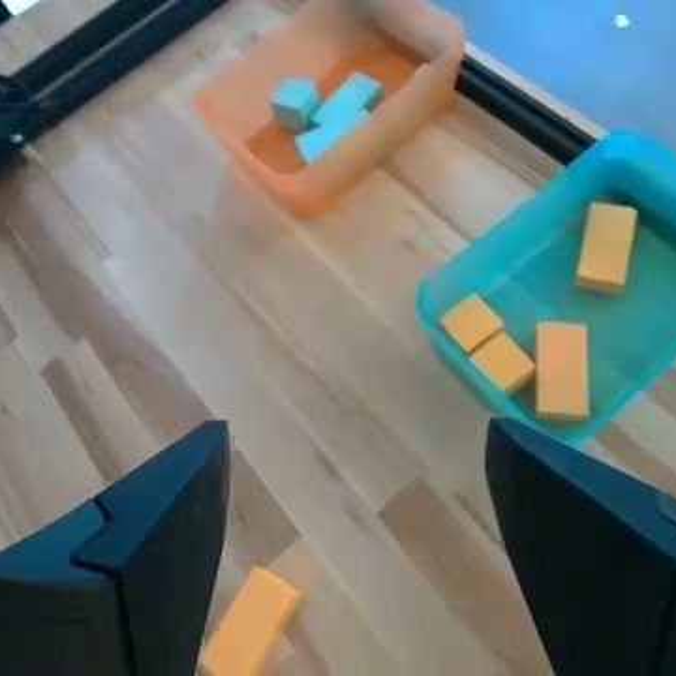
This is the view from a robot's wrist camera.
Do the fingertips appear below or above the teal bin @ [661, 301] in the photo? below
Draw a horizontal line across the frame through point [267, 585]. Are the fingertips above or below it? above
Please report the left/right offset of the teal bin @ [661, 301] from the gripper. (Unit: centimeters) 22.4 centimeters right
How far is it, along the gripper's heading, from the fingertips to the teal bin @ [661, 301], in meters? 0.290 meters
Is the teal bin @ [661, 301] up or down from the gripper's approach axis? down
